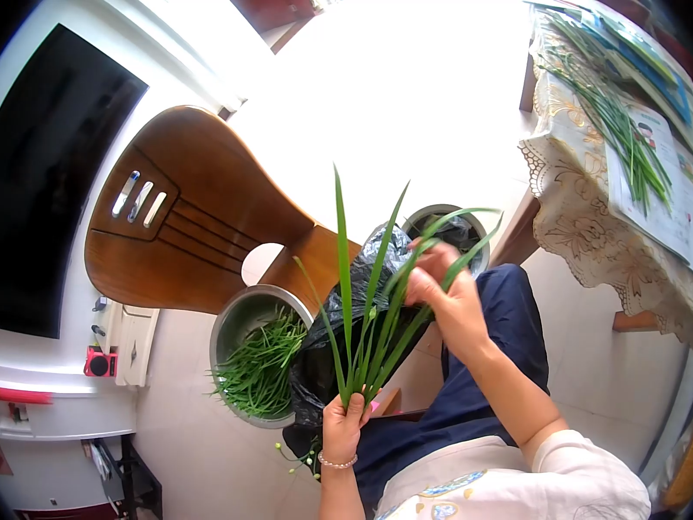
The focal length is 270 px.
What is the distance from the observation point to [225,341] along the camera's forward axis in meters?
0.672

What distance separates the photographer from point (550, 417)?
22.1 cm

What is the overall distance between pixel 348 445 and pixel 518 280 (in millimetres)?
433

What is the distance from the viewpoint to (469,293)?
0.244 m

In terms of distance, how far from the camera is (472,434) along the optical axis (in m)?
0.328

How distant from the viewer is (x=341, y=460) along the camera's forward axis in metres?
0.273

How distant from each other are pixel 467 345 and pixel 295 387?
0.290 meters

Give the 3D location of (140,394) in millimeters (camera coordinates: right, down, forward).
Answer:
(-1818, 1139, 1590)

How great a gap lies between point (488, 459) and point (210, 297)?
664 millimetres

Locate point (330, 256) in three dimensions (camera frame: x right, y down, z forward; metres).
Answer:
(-0.041, -0.009, 0.677)

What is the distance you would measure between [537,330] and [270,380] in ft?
1.920

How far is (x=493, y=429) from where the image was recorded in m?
0.323

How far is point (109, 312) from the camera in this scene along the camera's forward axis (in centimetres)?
117.7

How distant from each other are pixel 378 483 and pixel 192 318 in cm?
145.1

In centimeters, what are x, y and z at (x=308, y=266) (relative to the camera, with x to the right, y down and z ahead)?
(-9.6, 1.6, 67.4)

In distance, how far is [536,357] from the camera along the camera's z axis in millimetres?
377

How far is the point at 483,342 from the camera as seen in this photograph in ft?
0.757

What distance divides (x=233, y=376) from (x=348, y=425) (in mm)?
439
